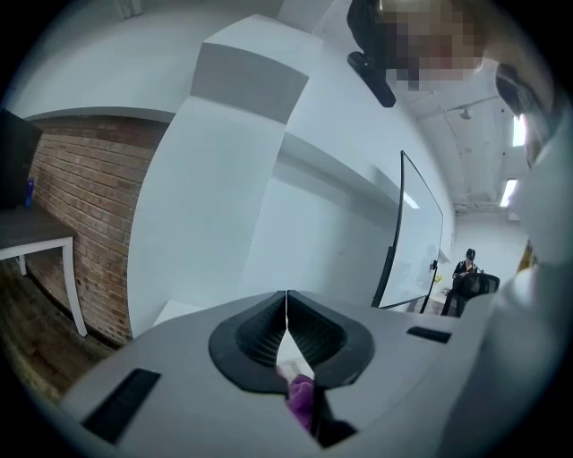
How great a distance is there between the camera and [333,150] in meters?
0.572

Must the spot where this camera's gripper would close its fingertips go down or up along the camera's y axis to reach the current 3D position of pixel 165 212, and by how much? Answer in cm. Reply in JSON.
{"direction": "up", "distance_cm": 9.8}

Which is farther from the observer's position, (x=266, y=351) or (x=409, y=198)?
(x=409, y=198)

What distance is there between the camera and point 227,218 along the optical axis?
40.7 cm

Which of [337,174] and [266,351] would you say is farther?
[337,174]

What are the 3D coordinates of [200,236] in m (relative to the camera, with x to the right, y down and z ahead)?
(-0.270, 0.031, 0.380)

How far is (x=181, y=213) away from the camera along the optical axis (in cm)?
35.7

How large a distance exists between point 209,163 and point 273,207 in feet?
1.141

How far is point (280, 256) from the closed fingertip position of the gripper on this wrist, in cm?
57.7

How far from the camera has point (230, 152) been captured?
0.397 m

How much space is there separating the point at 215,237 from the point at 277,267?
374mm

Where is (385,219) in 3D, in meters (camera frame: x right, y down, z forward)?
(0.810, -0.058, 0.968)

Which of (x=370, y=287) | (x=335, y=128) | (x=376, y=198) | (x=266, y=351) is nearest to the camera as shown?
(x=266, y=351)

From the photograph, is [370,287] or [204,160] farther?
[370,287]

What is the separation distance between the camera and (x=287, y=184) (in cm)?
66.5

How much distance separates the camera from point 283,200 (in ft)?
2.174

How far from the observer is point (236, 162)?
406 millimetres

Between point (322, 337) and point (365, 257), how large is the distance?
102.5 cm

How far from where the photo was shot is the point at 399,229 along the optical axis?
565 mm

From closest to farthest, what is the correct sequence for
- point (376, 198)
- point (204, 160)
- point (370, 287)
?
point (204, 160), point (376, 198), point (370, 287)

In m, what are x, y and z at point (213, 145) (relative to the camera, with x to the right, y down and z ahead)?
(-0.242, -0.270, 0.376)

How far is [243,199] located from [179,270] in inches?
12.53

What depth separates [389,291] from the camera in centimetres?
56.0

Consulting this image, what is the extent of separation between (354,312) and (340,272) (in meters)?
0.859

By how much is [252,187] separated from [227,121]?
0.265 metres

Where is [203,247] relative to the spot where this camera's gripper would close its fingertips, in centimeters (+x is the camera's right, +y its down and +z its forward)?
(-27.0, 1.2, 27.5)

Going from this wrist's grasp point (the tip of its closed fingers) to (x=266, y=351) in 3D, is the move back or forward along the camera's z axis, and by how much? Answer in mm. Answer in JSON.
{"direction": "back", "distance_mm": 38}
